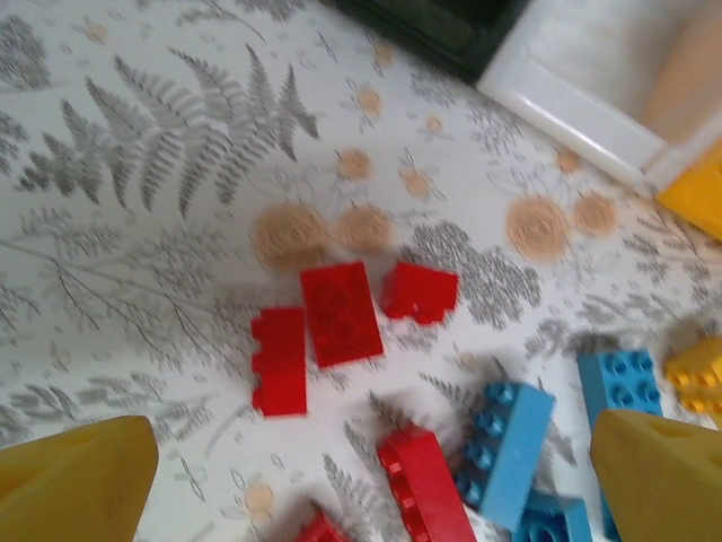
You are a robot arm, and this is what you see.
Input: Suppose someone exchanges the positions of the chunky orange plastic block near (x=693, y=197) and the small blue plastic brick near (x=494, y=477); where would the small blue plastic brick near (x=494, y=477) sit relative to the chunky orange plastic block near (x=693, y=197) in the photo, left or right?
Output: right
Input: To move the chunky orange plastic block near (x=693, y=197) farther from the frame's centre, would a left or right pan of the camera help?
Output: left
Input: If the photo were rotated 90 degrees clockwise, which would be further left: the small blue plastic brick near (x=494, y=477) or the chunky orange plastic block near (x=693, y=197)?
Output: the small blue plastic brick
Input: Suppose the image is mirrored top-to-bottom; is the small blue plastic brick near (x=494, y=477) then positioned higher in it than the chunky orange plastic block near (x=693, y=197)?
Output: yes
